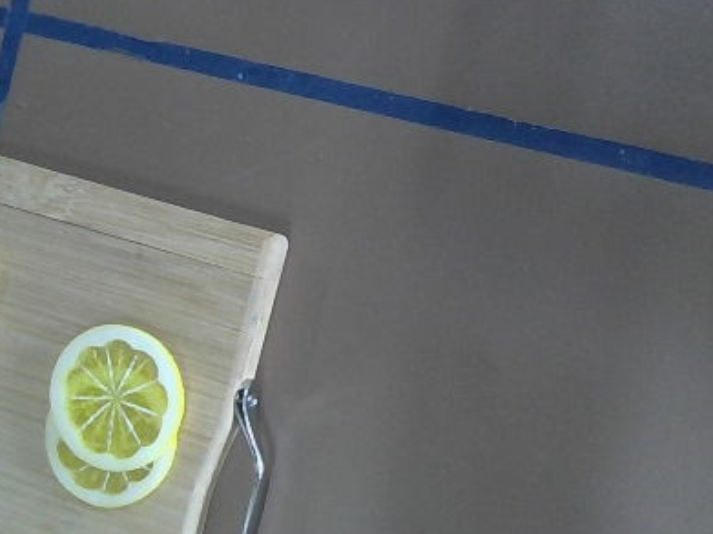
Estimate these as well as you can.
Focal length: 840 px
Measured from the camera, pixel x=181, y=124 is 369 millimeters away.
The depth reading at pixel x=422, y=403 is 339 millimeters.
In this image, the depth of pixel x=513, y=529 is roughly 329 millimeters.
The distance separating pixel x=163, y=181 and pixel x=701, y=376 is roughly 235 millimeters.
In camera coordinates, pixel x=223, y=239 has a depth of 346 millimeters.
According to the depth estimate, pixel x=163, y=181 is 372 millimeters from the camera.
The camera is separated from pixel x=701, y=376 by 309 millimeters.
